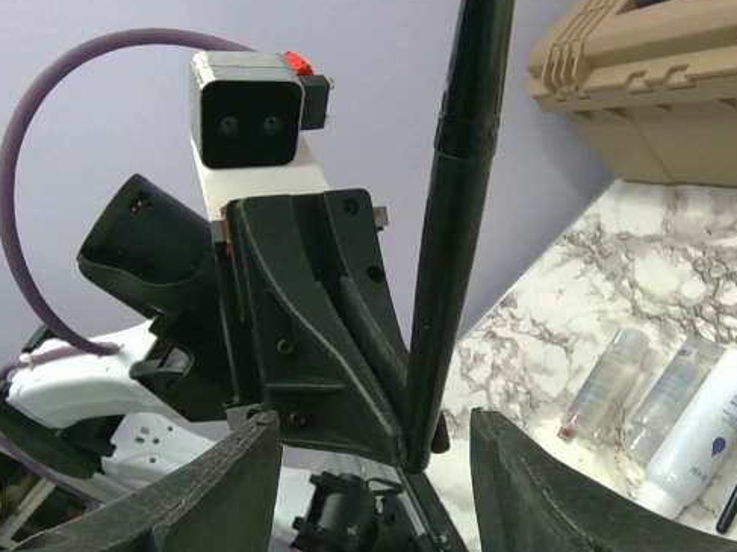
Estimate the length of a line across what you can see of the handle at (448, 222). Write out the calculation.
Actual size ~ 1.4 cm
Endpoints: (424, 218), (480, 228)
Size in pixels = sqrt((480 - 424)**2 + (228 - 218)**2) = 57 px
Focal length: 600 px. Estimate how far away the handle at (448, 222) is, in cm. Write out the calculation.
Distance from the camera = focal length * actual size / size in pixels = 600 * 1.4 / 57 = 14.7 cm
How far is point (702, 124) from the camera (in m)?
0.571
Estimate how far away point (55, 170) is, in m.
0.654
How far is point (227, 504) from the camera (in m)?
0.100
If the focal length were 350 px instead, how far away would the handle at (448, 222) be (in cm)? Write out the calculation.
Distance from the camera = focal length * actual size / size in pixels = 350 * 1.4 / 57 = 8.6 cm
